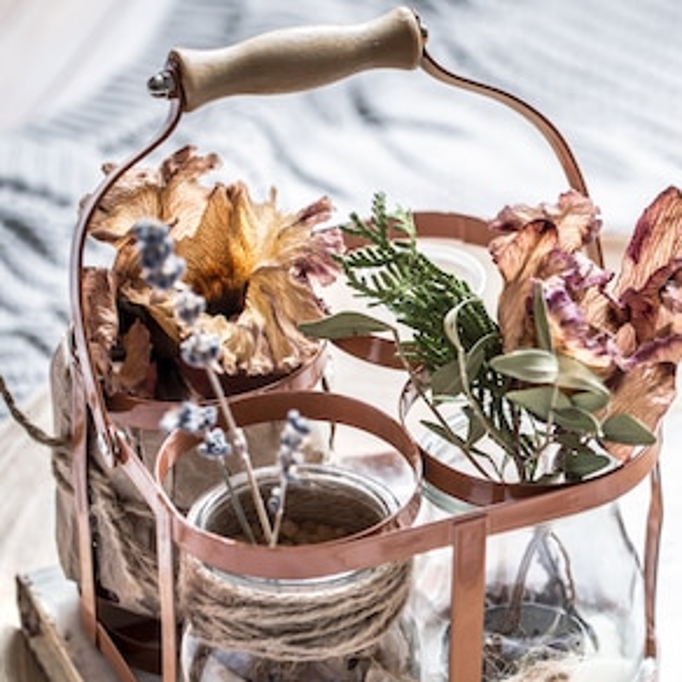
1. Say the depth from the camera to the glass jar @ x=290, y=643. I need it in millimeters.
Maybe 773 millimeters.
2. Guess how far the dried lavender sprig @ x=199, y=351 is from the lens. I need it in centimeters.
Its depth is about 73.5 centimeters.
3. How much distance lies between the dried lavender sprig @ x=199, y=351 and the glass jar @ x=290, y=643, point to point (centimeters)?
That's roughly 8.1 centimeters.
